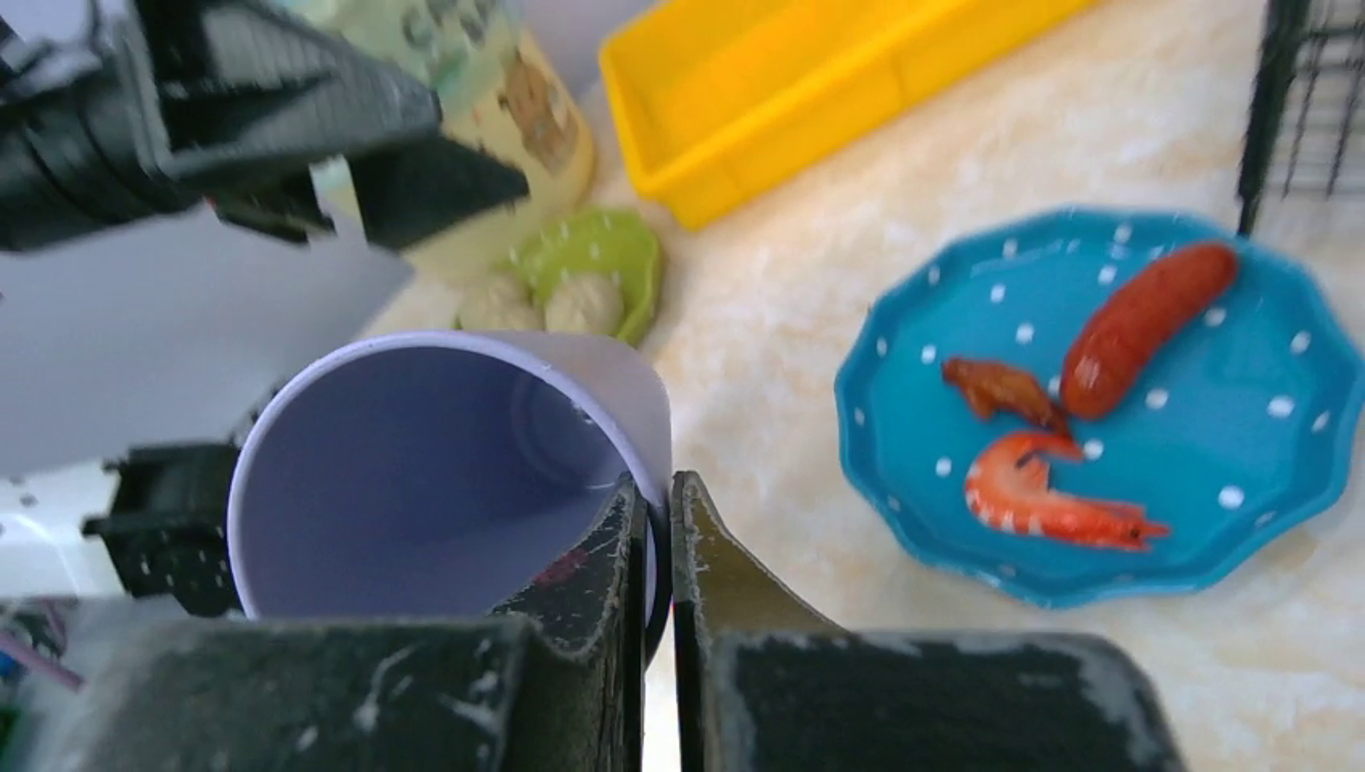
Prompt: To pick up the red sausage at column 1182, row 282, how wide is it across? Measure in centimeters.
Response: approx. 2.7 cm

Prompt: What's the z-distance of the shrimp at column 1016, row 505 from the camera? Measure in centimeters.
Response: approx. 28.4 cm

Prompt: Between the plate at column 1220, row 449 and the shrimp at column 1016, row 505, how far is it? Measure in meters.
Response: approx. 0.078 m

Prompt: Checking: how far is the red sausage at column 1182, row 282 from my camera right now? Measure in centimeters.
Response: approx. 28.6 cm

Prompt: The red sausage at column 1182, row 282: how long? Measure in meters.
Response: approx. 0.093 m

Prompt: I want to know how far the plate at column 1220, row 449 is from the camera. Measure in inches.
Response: approx. 10.5 in

